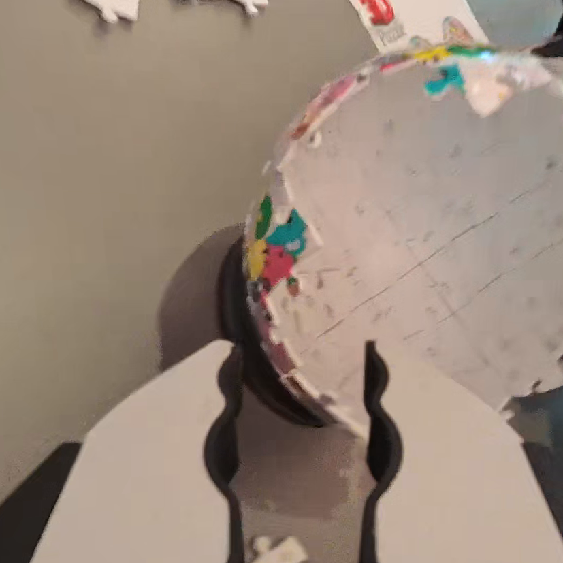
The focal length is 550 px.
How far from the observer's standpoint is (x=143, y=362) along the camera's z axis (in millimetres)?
189

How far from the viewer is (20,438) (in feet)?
0.516

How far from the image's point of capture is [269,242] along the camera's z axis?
164mm

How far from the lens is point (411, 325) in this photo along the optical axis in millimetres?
179

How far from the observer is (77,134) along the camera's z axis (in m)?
0.208

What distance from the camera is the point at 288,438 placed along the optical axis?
8.40 inches

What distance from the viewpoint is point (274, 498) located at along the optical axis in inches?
7.85
